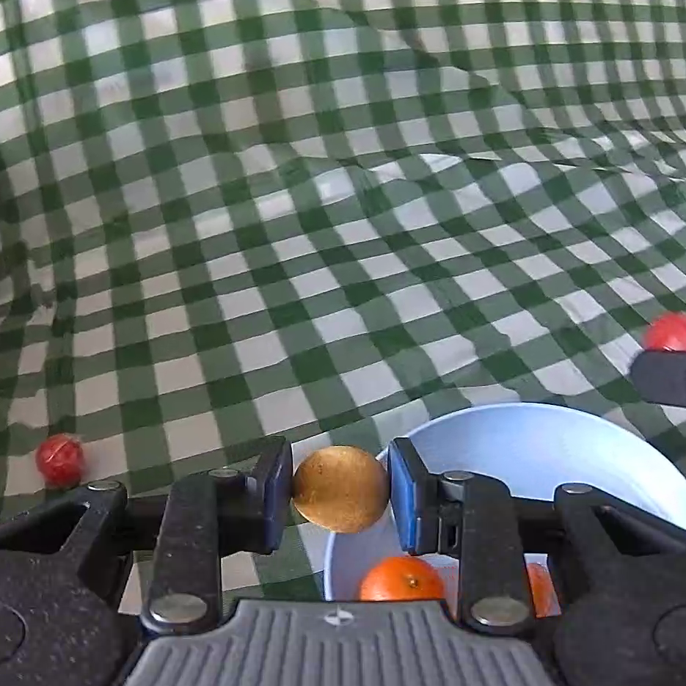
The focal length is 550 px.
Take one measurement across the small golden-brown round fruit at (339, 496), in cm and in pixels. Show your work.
Physical span ≈ 2.4 cm
Edge pixels: (336, 533), (345, 445)
Span in the image = √((345 − 336)² + (533 − 445)²) = 88 px
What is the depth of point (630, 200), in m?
0.512
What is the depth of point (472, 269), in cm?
45.5
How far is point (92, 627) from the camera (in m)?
0.053
